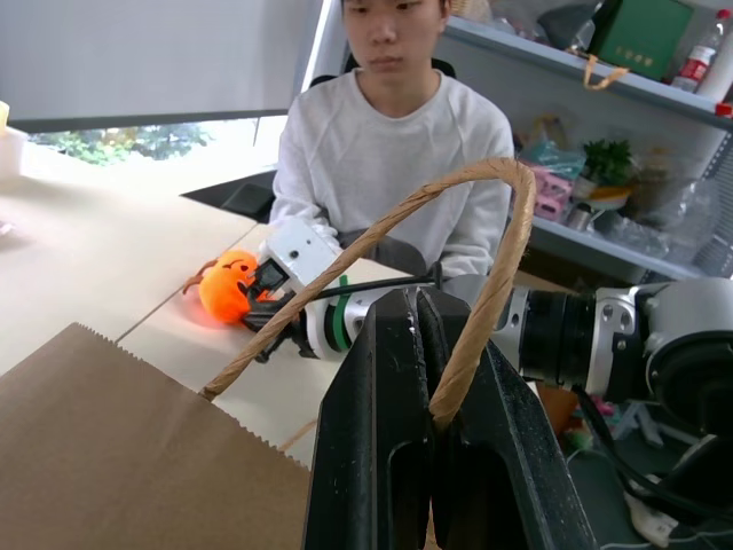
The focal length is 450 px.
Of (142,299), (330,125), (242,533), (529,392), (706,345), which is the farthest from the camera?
(330,125)

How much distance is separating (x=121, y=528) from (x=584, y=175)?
5.411ft

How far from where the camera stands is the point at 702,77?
1256mm

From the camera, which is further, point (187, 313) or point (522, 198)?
point (187, 313)

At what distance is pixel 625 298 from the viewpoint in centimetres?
27.5

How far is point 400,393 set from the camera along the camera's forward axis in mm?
63

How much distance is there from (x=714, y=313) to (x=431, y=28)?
0.642 meters

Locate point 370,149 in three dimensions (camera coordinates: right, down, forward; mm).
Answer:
(10, -233, 849)

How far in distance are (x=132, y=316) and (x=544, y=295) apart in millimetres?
353

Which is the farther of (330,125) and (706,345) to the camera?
(330,125)

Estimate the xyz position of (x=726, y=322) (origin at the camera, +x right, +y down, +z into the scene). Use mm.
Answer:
(188, 26, 233)

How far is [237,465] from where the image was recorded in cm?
10.1

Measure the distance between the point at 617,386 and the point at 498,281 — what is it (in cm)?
25.2

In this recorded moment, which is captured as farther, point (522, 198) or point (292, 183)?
point (292, 183)

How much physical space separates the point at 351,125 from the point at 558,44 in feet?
2.702

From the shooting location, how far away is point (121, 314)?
16.30 inches

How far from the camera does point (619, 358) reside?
26.6cm

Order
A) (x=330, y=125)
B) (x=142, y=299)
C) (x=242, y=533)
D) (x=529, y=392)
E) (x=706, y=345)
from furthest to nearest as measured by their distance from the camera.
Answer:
1. (x=330, y=125)
2. (x=142, y=299)
3. (x=706, y=345)
4. (x=242, y=533)
5. (x=529, y=392)

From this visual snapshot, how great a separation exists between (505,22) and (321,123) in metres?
0.789

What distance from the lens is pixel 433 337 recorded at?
0.072 meters

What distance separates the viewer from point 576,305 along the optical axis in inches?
11.28

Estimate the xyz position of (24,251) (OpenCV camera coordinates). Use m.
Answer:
(-0.341, -0.022, 0.449)

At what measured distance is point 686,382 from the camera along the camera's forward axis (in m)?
0.241
